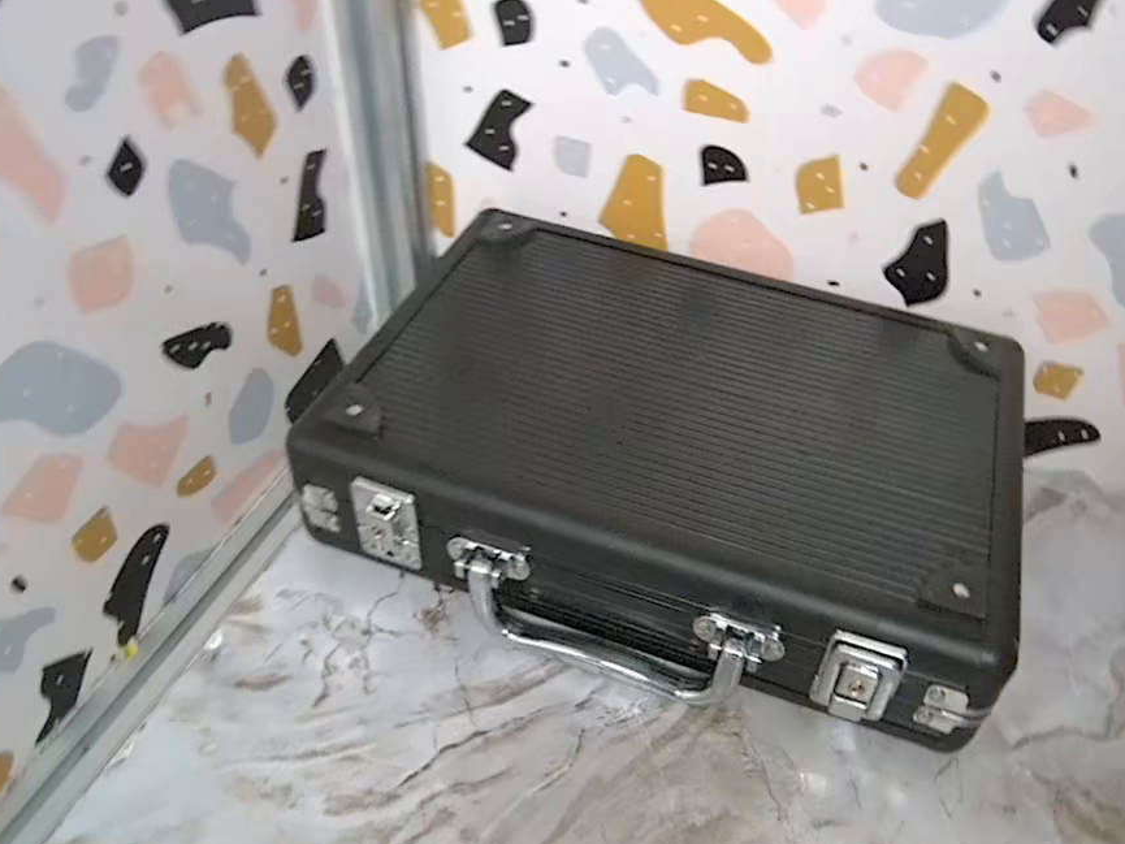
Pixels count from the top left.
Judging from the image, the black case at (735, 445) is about 11.5 inches long.
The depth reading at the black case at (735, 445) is 14.7 inches.
